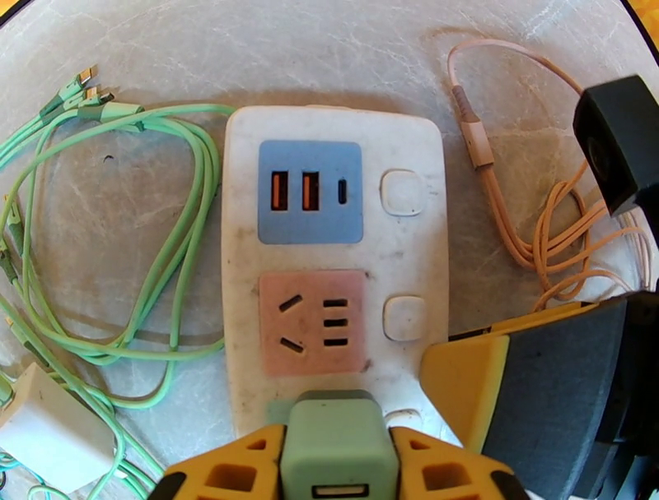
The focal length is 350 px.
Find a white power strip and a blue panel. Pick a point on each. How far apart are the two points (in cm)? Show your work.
White power strip: at (404, 255), depth ≈ 11.3 cm
Blue panel: at (311, 190), depth ≈ 10.8 cm
Offset in the image plane ≈ 3.7 cm
Depth offset = 11.3 - 10.8 = 0.5 cm
Total distance = √(offset in the image plane² + depth offset²) = √(3.7² + 0.5²) = 3.7 cm
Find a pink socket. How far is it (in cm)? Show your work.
Position in the image: (313, 323)
Opposite edges: (311, 270), (315, 375)
Size in pixels = √((315 - 311)² + (375 - 270)²) = 105 px
Physical size ≈ 3.4 cm
Depth = focal length × physical size / size in pixels = 350 × 3.4 / 105 = 11.3 cm
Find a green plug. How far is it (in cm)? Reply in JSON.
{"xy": [334, 432], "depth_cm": 7.3}
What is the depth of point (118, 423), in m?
0.125
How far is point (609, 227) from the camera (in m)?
0.164
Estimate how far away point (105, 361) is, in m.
0.126
